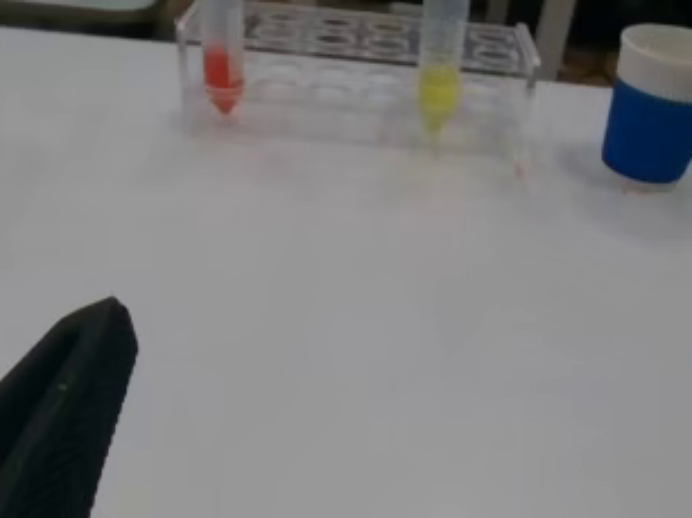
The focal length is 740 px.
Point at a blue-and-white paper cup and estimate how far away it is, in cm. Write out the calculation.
Location: (681, 64)
Edge pixels: (659, 184), (687, 29)
Span in pixels = √((687 - 659)² + (184 - 29)²) = 158 px
True span ≈ 10.0 cm
Distance = focal length · true span / span in pixels = 740 · 10.0 / 158 = 46.8 cm
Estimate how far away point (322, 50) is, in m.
0.516
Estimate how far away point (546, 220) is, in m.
0.469
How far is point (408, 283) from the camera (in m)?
0.407
